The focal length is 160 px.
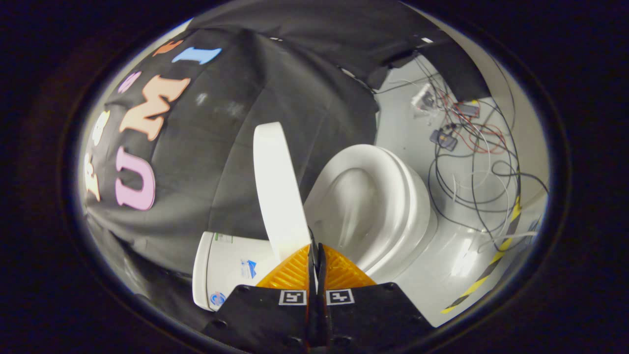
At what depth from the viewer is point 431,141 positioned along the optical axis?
503 mm

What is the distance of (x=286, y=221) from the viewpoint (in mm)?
135

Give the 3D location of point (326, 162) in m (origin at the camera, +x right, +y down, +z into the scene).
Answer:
(0.035, -0.114, 0.758)

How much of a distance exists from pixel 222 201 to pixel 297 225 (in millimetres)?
606

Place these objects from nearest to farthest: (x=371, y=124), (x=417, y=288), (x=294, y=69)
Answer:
(x=417, y=288) < (x=294, y=69) < (x=371, y=124)

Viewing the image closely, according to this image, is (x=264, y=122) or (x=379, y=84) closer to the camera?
(x=264, y=122)

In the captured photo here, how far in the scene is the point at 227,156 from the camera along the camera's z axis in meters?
0.58

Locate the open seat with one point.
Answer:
[388,196]

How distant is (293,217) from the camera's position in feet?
0.44

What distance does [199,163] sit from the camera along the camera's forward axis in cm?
53.0

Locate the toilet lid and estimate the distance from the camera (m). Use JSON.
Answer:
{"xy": [277, 189], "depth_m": 0.136}

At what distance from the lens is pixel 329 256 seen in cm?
11.8

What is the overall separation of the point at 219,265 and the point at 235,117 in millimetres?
627

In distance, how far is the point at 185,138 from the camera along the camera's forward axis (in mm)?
470

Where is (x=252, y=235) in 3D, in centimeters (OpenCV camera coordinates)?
(-30.5, 27.5, 66.9)

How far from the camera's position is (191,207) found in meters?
0.53

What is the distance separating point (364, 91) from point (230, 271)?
114.4 centimetres

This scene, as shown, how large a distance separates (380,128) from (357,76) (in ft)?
1.48

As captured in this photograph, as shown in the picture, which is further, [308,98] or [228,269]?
[308,98]
